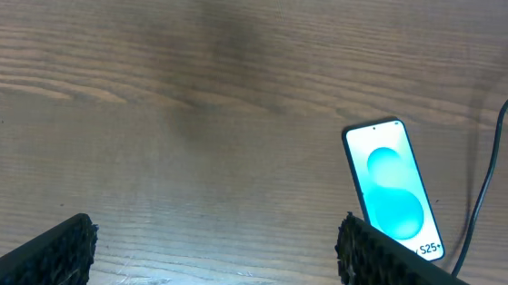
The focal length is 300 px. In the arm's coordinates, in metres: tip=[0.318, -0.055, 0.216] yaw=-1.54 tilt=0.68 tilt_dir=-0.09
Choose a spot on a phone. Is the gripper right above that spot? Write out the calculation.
Phone: pixel (393, 200)
Going straight down, the gripper lands at: (196, 205)
Offset right in the image ≈ 0.214 m
Offset up in the image ≈ 0.006 m
Image right, in the arm's axes = (cos(yaw), sin(yaw)) = (cos(-1.54), sin(-1.54)) = (0.031, -1.000)
Image up, in the arm's axes = (-sin(yaw), cos(yaw)) = (1.000, 0.031)
Move = offset right × image right + offset up × image up = 0.214 × (0.031, -1.000) + 0.006 × (1.000, 0.031) = (0.013, -0.214) m
Target = tip + move = (0.318, -0.055) + (0.013, -0.214) = (0.331, -0.269) m
Distance to move = √(0.013² + (-0.214)²) = 0.214 m
Lined up (within 0.02 m)? 0.214 ≥ 0.02, so no
